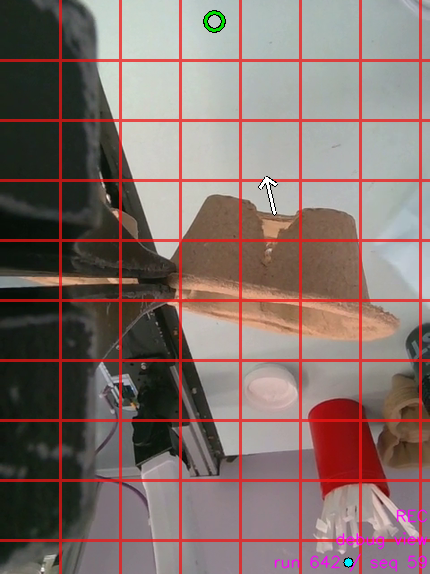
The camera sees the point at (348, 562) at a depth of 69.9 cm.
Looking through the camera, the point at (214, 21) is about 36.1 cm away.
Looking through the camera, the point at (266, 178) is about 45.4 cm away.
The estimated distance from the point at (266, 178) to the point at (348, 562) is 70.3 cm.
